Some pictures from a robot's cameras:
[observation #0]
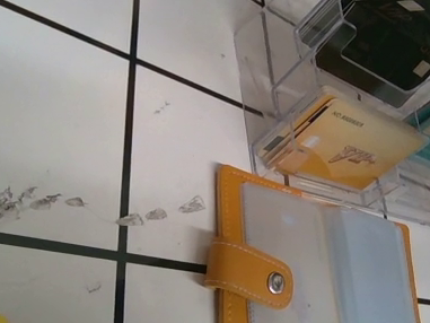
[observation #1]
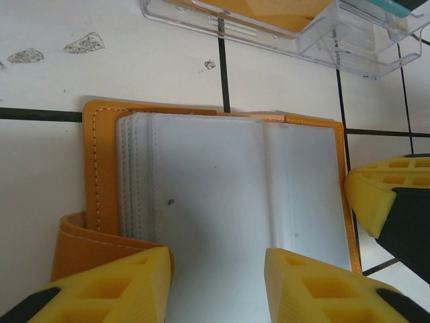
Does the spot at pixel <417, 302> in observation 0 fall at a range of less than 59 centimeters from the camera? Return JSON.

{"estimate": true}

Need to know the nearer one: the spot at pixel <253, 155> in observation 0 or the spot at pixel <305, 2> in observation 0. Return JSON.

{"estimate": "spot at pixel <253, 155> in observation 0"}

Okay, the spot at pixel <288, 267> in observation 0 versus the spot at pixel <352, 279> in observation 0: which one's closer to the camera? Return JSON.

{"estimate": "spot at pixel <288, 267> in observation 0"}

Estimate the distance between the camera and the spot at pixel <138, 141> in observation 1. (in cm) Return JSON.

{"estimate_cm": 10.0}

